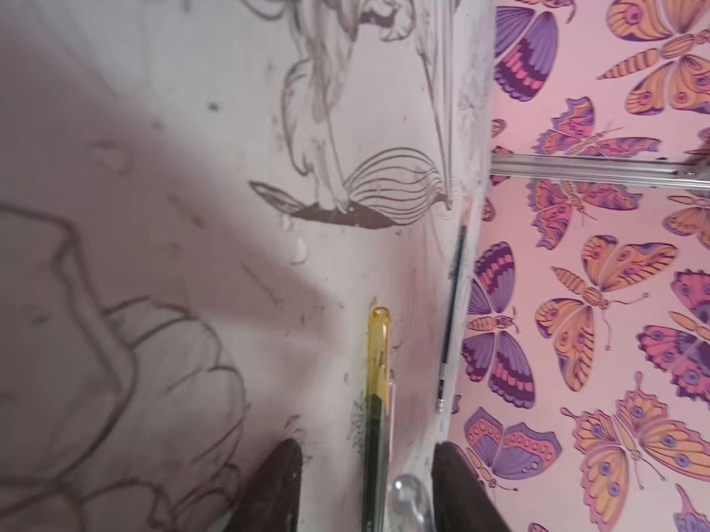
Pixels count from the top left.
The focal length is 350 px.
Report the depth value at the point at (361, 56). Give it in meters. The depth is 0.104 m.
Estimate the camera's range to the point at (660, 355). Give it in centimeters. It's 63.6 cm away.
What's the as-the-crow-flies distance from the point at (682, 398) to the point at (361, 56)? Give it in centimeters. ~82.6 cm
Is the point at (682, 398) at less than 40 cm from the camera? no
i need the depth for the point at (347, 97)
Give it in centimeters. The depth is 10.0 cm.
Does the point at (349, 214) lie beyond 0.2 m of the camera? no
